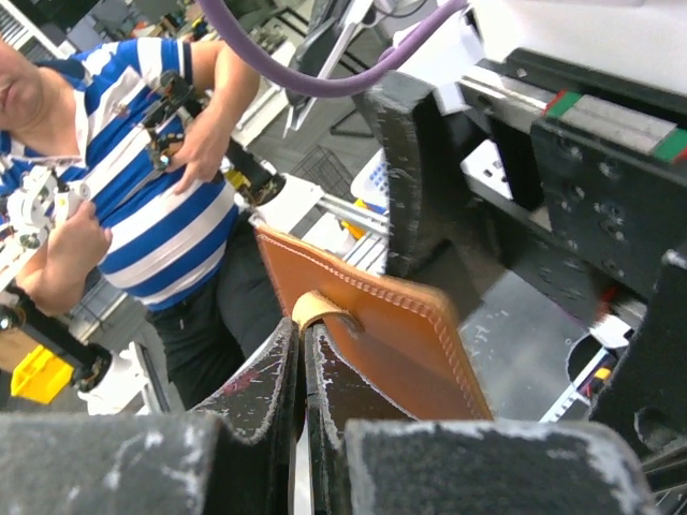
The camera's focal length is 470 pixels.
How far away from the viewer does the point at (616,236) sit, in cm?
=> approx. 10.9cm
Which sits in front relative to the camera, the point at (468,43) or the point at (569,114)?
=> the point at (569,114)
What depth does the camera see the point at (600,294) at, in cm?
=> approx. 14.5cm
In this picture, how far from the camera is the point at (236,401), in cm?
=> approx. 8.0cm
